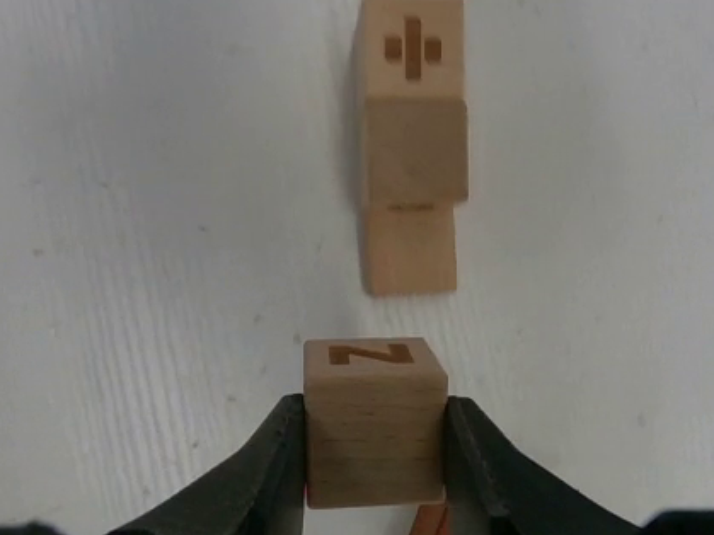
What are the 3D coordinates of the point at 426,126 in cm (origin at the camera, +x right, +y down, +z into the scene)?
(2.0, -4.0, 19.6)

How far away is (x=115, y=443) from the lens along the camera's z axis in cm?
23.2

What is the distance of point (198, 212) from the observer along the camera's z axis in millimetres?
234

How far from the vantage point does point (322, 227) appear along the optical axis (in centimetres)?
23.6

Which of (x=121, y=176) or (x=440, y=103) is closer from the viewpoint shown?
(x=440, y=103)

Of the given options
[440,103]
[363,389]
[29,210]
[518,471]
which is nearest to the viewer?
[518,471]

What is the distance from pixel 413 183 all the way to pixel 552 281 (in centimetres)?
7.7

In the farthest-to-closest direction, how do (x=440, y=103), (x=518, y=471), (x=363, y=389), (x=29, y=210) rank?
(x=29, y=210)
(x=440, y=103)
(x=363, y=389)
(x=518, y=471)

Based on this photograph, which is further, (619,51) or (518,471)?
(619,51)

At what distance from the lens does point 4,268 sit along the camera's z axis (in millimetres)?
230

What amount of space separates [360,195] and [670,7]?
13.3cm

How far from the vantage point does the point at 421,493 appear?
138 millimetres

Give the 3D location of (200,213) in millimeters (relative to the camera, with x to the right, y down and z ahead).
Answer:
(-53, -18, 234)

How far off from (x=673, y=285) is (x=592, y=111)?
0.071m

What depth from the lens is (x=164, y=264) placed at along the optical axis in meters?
0.233

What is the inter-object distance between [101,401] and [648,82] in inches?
8.86

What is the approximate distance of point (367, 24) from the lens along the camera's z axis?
196mm

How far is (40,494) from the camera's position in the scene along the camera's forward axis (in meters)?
0.230

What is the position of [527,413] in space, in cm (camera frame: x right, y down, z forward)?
(6.3, 5.4, 24.1)

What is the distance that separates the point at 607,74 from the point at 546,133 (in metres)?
0.032

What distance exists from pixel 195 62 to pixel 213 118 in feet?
0.065

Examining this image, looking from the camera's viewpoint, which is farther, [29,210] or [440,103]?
[29,210]

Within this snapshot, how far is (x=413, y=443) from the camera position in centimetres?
13.7
